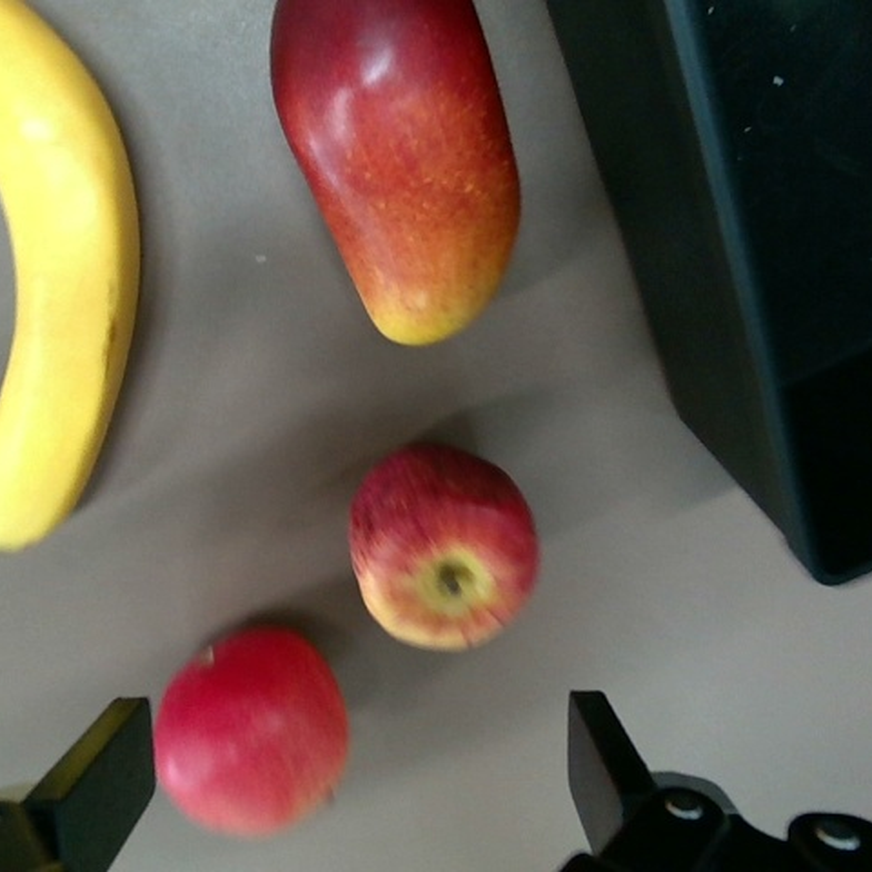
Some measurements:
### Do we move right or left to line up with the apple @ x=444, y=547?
Right

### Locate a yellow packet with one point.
I can't spot any yellow packet.

